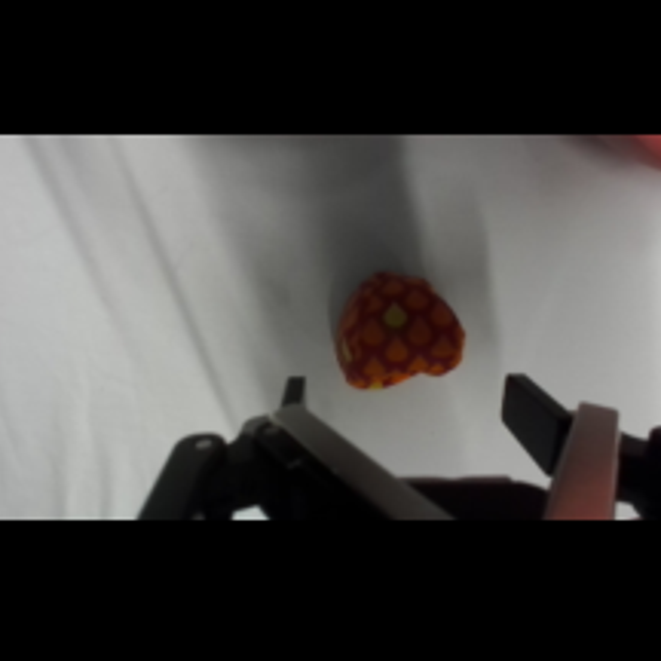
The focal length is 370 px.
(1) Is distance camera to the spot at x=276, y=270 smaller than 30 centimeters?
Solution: yes
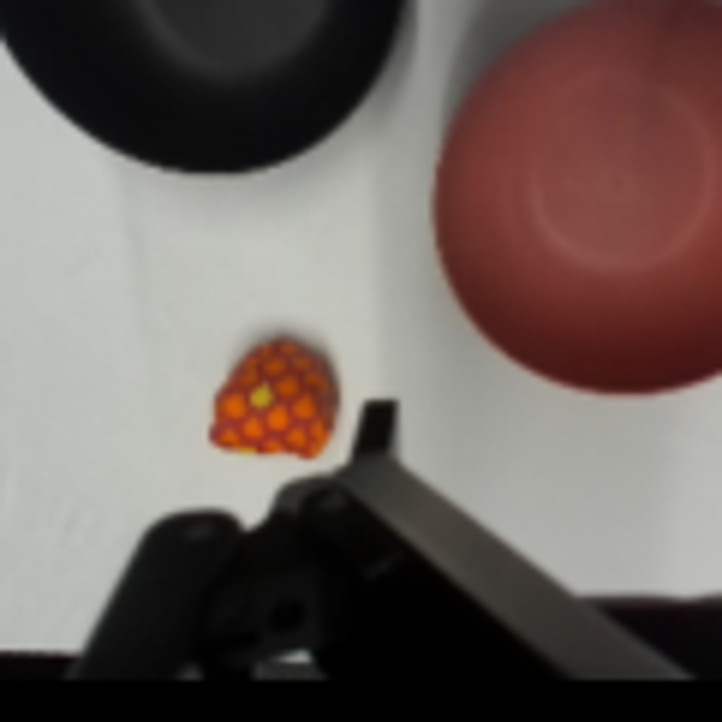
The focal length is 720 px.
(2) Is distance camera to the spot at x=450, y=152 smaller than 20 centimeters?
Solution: no
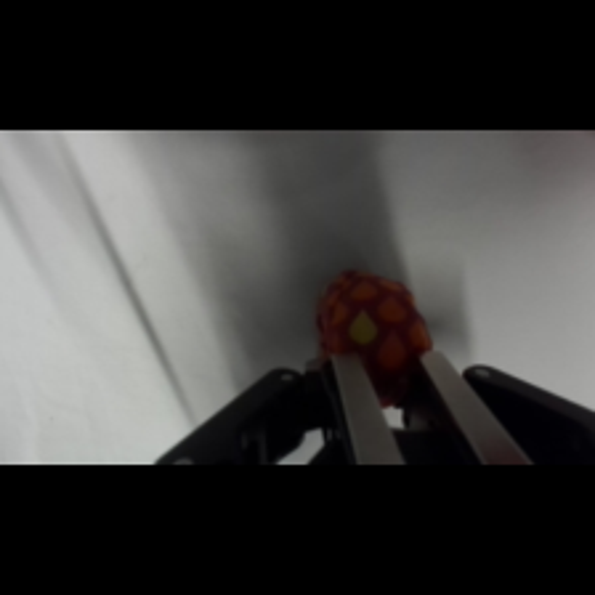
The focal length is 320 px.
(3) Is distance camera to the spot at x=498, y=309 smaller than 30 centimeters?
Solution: yes
